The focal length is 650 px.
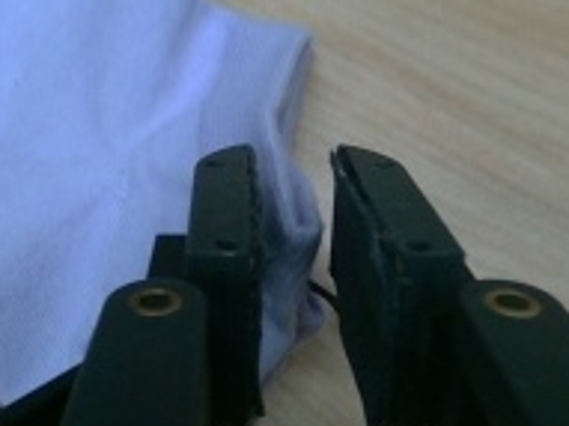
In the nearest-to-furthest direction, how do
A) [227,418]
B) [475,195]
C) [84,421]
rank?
[84,421] < [227,418] < [475,195]

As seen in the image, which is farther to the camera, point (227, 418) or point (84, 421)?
point (227, 418)

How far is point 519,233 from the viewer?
13.5 cm

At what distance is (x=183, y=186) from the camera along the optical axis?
0.380 ft

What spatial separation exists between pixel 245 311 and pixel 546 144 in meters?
0.092

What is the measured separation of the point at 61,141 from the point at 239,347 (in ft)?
0.232

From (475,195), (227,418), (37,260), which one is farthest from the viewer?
(475,195)

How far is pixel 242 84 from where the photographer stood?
0.128 metres

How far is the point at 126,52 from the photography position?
0.438 feet

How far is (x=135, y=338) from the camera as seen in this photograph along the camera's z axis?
0.064 meters

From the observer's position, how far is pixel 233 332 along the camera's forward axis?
7.5 cm

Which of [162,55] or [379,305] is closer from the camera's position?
[379,305]

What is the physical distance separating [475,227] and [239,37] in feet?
0.213

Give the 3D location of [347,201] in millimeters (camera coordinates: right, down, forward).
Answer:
(9, -2, 91)

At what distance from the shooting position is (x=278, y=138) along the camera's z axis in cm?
11.4

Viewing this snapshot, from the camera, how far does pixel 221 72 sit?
0.134 metres

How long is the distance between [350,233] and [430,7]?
0.082 m

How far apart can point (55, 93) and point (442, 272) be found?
95mm

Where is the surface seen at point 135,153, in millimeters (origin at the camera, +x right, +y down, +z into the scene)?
(-28, -11, 121)

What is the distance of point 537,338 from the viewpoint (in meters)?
0.066

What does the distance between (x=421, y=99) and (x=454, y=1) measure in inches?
1.07

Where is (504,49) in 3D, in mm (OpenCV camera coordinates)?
(49, -37, 147)

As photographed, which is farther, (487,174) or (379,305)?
(487,174)
